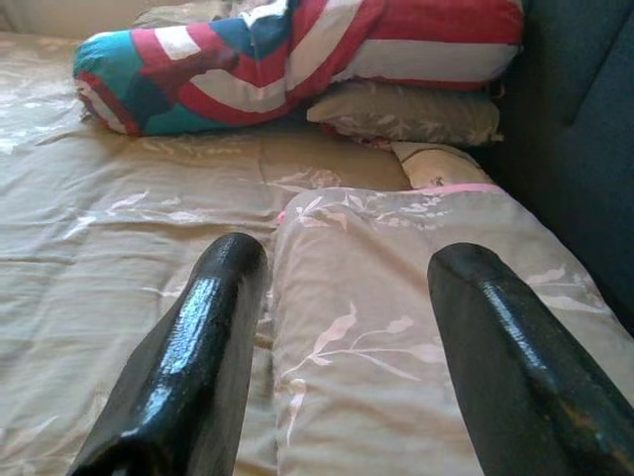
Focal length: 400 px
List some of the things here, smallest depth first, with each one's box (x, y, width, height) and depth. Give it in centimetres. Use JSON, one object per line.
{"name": "beige cushion", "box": [271, 185, 363, 291], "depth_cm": 35.1}
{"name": "beige floral pillow", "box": [307, 80, 193, 67], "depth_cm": 81.5}

